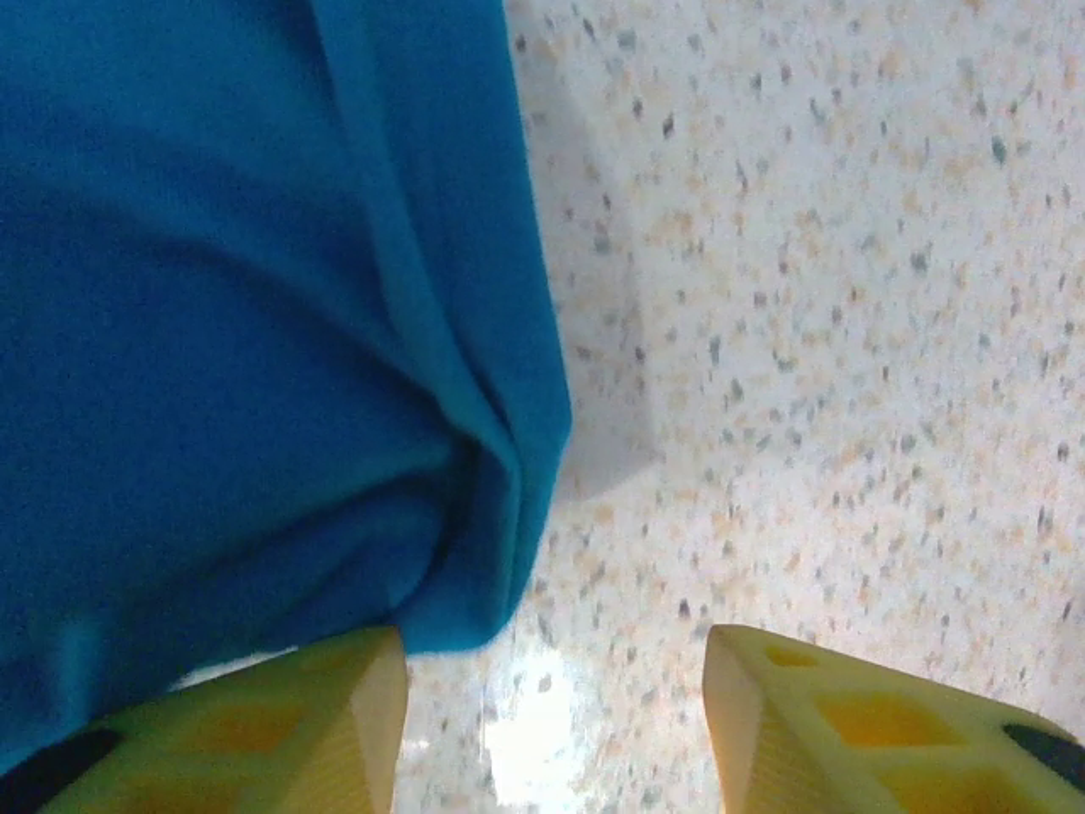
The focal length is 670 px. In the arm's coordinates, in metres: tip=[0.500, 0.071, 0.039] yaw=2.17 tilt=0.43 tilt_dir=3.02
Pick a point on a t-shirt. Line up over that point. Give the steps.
T-shirt: pixel (255, 323)
Where the gripper would land: (524, 611)
Offset right in the picture: about -0.038 m
Offset up in the picture: about 0.048 m
Picture right, in the arm's axes = (cos(yaw), sin(yaw)) = (cos(2.17), sin(2.17)) = (-0.564, 0.826)
Picture up, in the arm's axes = (-sin(yaw), cos(yaw)) = (-0.826, -0.564)
Move = offset right * picture right + offset up * picture up = -0.038 * (-0.564, 0.826) + 0.048 * (-0.826, -0.564) = (-0.018, -0.058) m
Goal = tip + move = (0.500, 0.071) + (-0.018, -0.058) = (0.482, 0.013) m
Length of the move = sqrt((-0.018)^2 + (-0.058)^2) = 0.061 m
Lined up before moving (within 0.02 m)? 0.061 >= 0.02, so no
